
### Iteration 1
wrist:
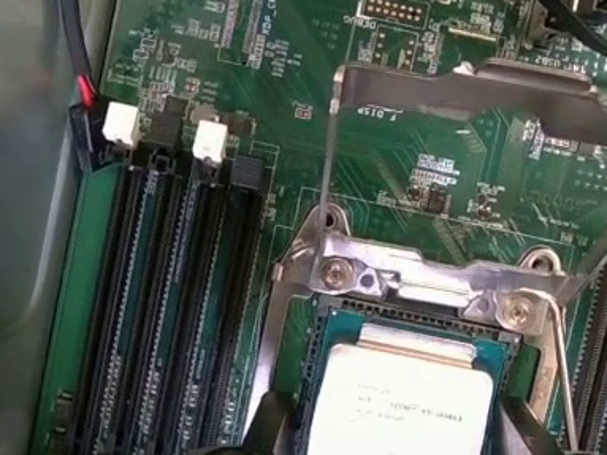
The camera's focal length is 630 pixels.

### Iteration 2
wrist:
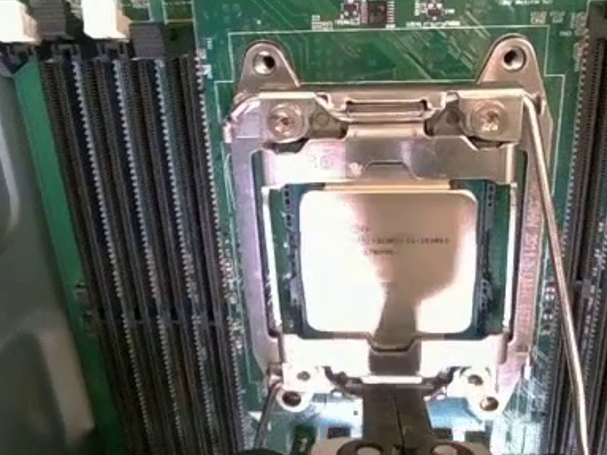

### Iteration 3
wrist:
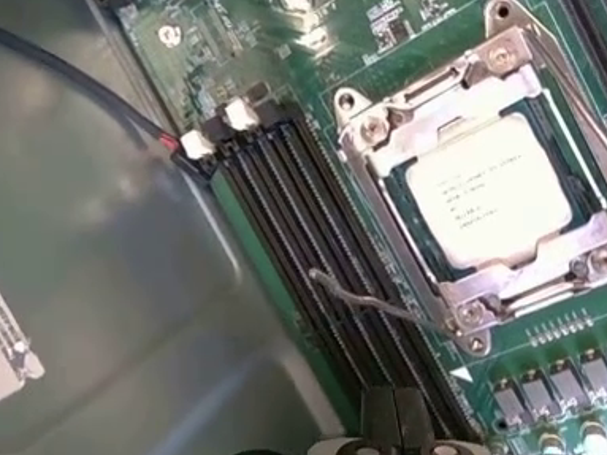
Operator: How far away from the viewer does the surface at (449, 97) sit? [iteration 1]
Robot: 10.3 cm
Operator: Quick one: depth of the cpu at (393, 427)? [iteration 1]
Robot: 15.4 cm
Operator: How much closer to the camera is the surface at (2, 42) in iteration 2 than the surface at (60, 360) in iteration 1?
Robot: 2.4 cm
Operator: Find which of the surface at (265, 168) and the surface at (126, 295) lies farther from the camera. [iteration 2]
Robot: The surface at (126, 295)
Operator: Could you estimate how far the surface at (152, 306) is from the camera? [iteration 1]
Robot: 16.1 cm
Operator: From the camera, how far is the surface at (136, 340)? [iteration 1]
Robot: 16.2 cm
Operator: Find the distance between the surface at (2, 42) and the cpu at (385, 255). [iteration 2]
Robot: 9.9 cm
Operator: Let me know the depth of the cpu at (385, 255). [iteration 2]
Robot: 15.3 cm
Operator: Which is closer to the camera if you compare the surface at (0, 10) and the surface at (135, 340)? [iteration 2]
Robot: The surface at (0, 10)
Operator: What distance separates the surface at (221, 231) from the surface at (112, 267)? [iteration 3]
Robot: 5.8 cm
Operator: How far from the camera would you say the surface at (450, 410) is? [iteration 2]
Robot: 17.6 cm
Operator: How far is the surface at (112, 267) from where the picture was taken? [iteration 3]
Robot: 18.6 cm
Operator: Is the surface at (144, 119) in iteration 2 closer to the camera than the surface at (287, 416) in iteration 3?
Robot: Yep
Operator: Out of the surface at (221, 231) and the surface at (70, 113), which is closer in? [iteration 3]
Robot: The surface at (70, 113)
